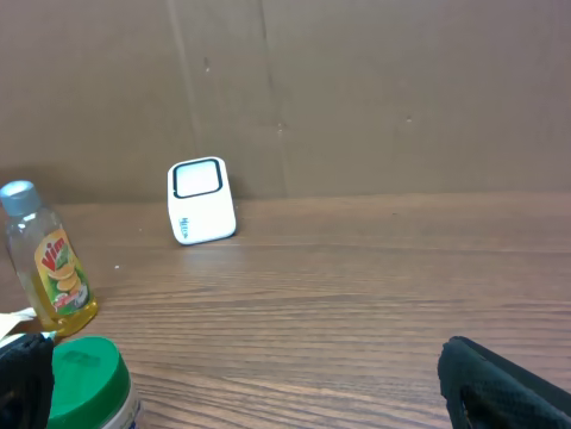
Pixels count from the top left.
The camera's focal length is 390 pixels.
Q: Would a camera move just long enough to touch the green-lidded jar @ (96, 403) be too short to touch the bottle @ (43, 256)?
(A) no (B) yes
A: B
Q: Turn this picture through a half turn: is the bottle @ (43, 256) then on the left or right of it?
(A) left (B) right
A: B
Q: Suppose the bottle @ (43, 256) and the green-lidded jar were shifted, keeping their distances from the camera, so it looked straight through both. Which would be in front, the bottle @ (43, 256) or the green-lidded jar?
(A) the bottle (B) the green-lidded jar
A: B
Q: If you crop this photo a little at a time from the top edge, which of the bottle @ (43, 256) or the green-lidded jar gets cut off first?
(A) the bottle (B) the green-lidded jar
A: A
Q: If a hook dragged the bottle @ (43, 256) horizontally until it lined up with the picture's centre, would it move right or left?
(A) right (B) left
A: A
